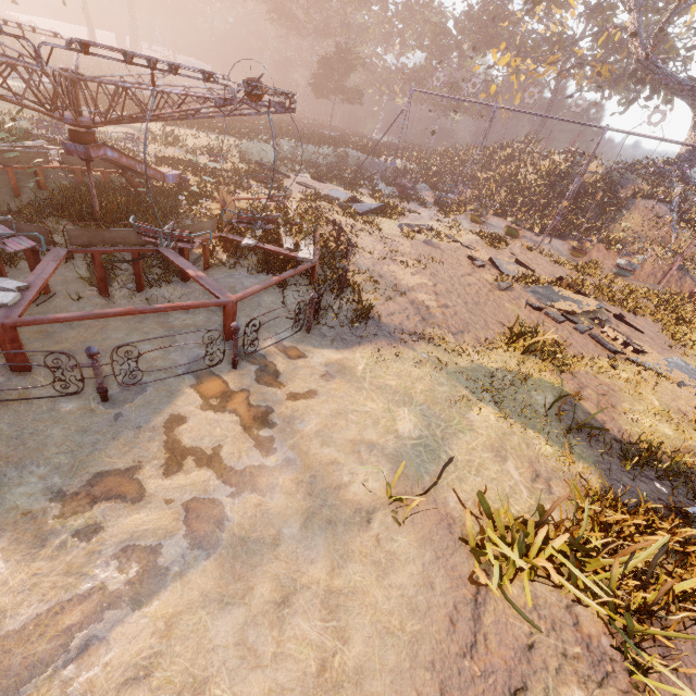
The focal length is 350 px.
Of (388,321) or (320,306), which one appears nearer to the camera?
(320,306)

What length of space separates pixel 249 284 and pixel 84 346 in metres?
3.70

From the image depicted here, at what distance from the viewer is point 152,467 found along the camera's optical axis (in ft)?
14.8

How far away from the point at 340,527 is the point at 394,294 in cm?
691

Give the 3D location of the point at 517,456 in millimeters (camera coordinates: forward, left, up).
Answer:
(5828, -2832, -1812)

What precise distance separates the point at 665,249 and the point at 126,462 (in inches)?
1134

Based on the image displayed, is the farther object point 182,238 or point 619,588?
point 182,238

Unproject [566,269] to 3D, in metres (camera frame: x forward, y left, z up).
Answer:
(17.41, -10.91, 3.94)

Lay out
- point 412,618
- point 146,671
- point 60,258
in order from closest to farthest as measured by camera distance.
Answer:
1. point 146,671
2. point 412,618
3. point 60,258

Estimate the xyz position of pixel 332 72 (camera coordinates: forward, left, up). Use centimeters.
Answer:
(4347, 197, 3444)

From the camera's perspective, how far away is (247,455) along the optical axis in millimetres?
4977

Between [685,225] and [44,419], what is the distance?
33.0 m

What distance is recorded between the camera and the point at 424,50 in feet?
167

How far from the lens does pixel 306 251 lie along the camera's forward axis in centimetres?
909

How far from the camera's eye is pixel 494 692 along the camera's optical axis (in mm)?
3268

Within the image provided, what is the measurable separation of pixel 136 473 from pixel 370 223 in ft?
44.7

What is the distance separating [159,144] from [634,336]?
2371 centimetres

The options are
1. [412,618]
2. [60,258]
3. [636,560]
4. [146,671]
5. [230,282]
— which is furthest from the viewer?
[230,282]

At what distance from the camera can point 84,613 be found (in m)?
3.21

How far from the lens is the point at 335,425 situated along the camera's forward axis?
5.58 m

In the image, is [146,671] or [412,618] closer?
[146,671]

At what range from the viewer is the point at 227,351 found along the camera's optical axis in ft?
22.0

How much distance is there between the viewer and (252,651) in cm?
322
